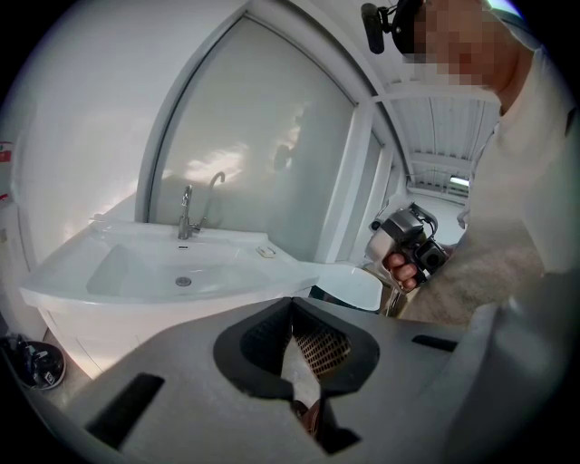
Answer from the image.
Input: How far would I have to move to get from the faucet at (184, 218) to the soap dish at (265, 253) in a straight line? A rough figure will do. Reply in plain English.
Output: My estimate is 44 cm.
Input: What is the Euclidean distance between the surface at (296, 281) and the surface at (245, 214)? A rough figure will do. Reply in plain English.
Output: Somewhere around 64 cm.
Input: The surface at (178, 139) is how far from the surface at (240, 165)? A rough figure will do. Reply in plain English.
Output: Roughly 41 cm in a straight line.
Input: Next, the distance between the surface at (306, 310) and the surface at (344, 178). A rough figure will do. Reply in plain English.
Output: It's about 161 cm.
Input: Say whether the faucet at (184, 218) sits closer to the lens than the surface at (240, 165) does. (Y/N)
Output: Y
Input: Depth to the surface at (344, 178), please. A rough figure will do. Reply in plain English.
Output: The camera is 143 cm from the surface at (344, 178).
